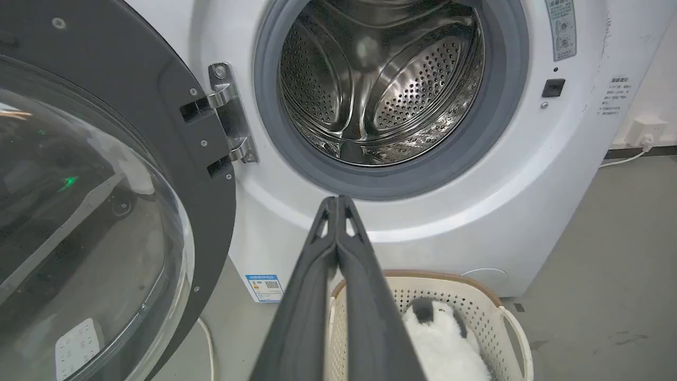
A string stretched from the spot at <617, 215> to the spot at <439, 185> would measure 74 centimetres.
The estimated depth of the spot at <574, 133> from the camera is 32 centimetres.
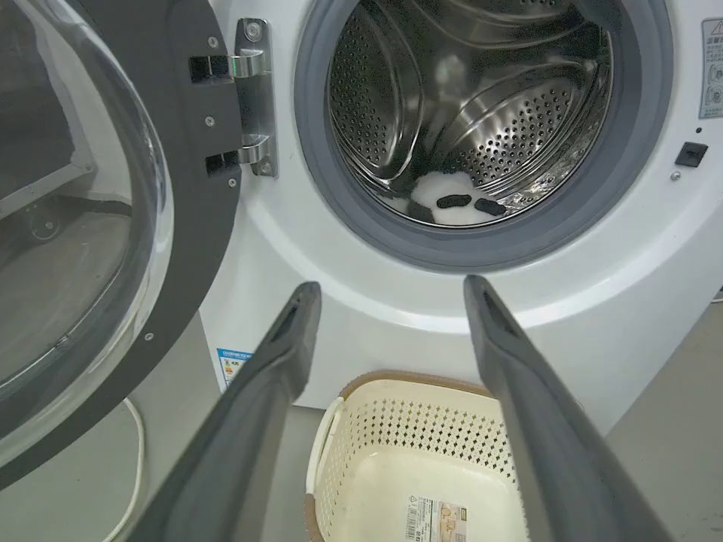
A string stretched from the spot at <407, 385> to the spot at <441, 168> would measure 45 centimetres.
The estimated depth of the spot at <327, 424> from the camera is 41 centimetres.
